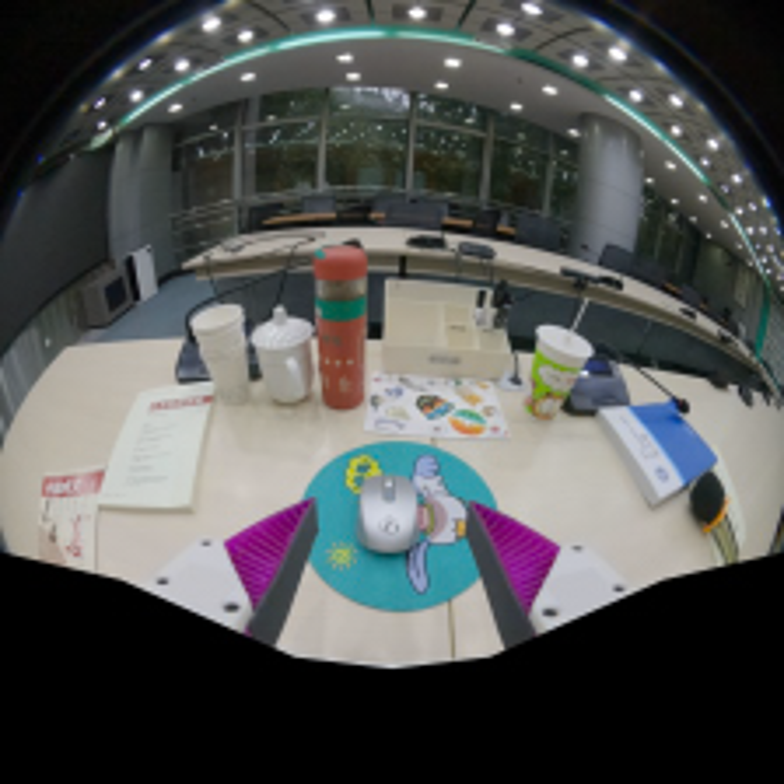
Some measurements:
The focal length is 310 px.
* **the red bottle width, estimated:** 6.2 cm
* **the red bottle distance from viewpoint:** 33.2 cm
